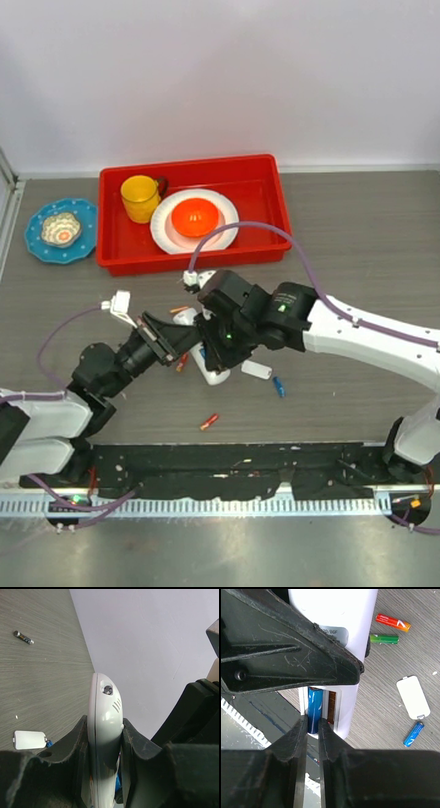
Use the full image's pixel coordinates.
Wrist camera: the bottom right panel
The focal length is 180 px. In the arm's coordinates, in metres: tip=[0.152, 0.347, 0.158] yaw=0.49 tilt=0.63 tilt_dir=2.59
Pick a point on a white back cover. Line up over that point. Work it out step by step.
White back cover: pixel (413, 697)
Spot straight below the gripper: (312, 719)
Gap right in the image ≈ 0.096 m
Gap up in the image ≈ -0.013 m (as if seen from straight overhead; perspective puts the point's pixel above the landing spot)
Image right, in the arm's axes = (cos(yaw), sin(yaw)) = (cos(0.49), sin(0.49)) = (0.882, 0.471)
Image up, in the arm's axes = (-sin(yaw), cos(yaw)) = (-0.471, 0.882)
Move = gap right × image right + gap up × image up = 0.096 × (0.882, 0.471) + (-0.013) × (-0.471, 0.882) = (0.091, 0.034) m
New position = tip + move = (0.152, 0.347) + (0.091, 0.034) = (0.243, 0.381) m
Distance to move = √(0.091² + 0.034²) = 0.097 m
Lined up to begin with (within 0.02 m)? 0.097 ≥ 0.02, so no
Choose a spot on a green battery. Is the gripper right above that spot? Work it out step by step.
Green battery: pixel (384, 638)
Spot straight below the gripper: (312, 719)
Gap right in the image ≈ 0.047 m
Gap up in the image ≈ 0.063 m
Image right, in the arm's axes = (cos(yaw), sin(yaw)) = (cos(0.49), sin(0.49)) = (0.882, 0.471)
Image up, in the arm's axes = (-sin(yaw), cos(yaw)) = (-0.471, 0.882)
Move = gap right × image right + gap up × image up = 0.047 × (0.882, 0.471) + 0.063 × (-0.471, 0.882) = (0.012, 0.078) m
New position = tip + move = (0.152, 0.347) + (0.012, 0.078) = (0.164, 0.425) m
Distance to move = √(0.012² + 0.078²) = 0.079 m
Lined up (within 0.02 m)? 0.079 ≥ 0.02, so no
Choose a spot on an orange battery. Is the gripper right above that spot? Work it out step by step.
Orange battery: pixel (392, 622)
Spot straight below the gripper: (312, 719)
Gap right in the image ≈ 0.055 m
Gap up in the image ≈ 0.083 m
Image right, in the arm's axes = (cos(yaw), sin(yaw)) = (cos(0.49), sin(0.49)) = (0.882, 0.471)
Image up, in the arm's axes = (-sin(yaw), cos(yaw)) = (-0.471, 0.882)
Move = gap right × image right + gap up × image up = 0.055 × (0.882, 0.471) + 0.083 × (-0.471, 0.882) = (0.009, 0.099) m
New position = tip + move = (0.152, 0.347) + (0.009, 0.099) = (0.161, 0.446) m
Distance to move = √(0.009² + 0.099²) = 0.099 m
Lined up (within 0.02 m)? 0.099 ≥ 0.02, so no
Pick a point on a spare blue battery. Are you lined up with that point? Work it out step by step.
Spare blue battery: pixel (413, 733)
Spot straight below the gripper: (312, 719)
Gap right in the image ≈ 0.105 m
Gap up in the image ≈ -0.067 m
Image right, in the arm's axes = (cos(yaw), sin(yaw)) = (cos(0.49), sin(0.49)) = (0.882, 0.471)
Image up, in the arm's axes = (-sin(yaw), cos(yaw)) = (-0.471, 0.882)
Move = gap right × image right + gap up × image up = 0.105 × (0.882, 0.471) + (-0.067) × (-0.471, 0.882) = (0.124, -0.010) m
New position = tip + move = (0.152, 0.347) + (0.124, -0.010) = (0.276, 0.337) m
Distance to move = √(0.124² + (-0.010)²) = 0.124 m
Lined up (within 0.02 m)? 0.124 ≥ 0.02, so no
